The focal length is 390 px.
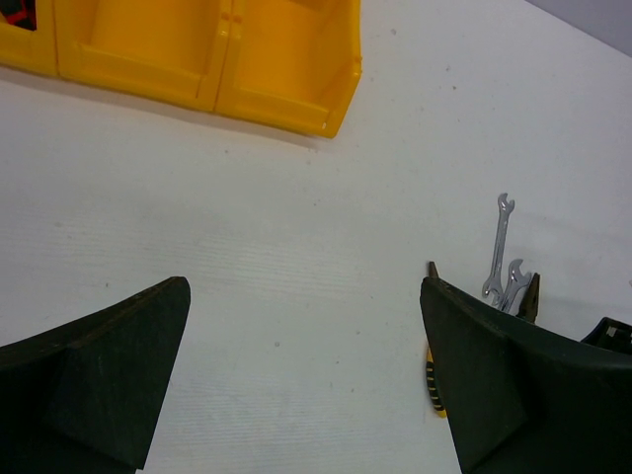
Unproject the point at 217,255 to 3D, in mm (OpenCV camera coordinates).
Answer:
(-91, 11, 347)

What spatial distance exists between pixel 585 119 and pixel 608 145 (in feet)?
0.207

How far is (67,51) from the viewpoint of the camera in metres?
0.284

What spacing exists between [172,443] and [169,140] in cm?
25.7

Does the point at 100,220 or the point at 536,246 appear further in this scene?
the point at 536,246

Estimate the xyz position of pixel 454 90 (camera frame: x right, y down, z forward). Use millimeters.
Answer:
(180, -201, 507)

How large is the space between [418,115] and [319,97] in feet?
0.474

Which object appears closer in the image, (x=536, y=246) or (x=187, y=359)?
(x=187, y=359)

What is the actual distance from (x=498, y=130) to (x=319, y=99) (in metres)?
0.279

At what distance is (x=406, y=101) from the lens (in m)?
0.469

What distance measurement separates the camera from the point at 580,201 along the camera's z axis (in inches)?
22.39

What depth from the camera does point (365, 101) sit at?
1.459 ft

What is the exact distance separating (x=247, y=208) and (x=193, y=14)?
0.200 m

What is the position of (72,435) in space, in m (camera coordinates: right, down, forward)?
(-0.052, 0.041, 0.080)

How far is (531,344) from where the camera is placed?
79 millimetres

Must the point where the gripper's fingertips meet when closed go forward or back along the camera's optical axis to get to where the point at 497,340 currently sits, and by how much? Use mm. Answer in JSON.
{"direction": "back", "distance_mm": 64}

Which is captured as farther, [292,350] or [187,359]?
[292,350]

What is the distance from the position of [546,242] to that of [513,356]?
1.709ft

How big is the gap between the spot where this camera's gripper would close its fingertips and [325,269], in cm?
23.7

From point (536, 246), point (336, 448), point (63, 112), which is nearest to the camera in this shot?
point (63, 112)

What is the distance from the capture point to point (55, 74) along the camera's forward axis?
29.7 cm

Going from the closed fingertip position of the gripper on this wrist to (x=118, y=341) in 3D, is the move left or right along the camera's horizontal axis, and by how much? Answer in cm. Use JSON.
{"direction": "left", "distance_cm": 4.5}

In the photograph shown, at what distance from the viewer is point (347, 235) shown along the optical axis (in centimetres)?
40.3

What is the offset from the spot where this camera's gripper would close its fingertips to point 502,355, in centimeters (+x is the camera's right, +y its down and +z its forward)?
(4.6, 0.8, -6.6)

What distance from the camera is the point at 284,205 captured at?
38.1cm

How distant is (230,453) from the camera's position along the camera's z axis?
0.322 m

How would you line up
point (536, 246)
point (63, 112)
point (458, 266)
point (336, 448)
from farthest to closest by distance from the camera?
point (536, 246) → point (458, 266) → point (336, 448) → point (63, 112)
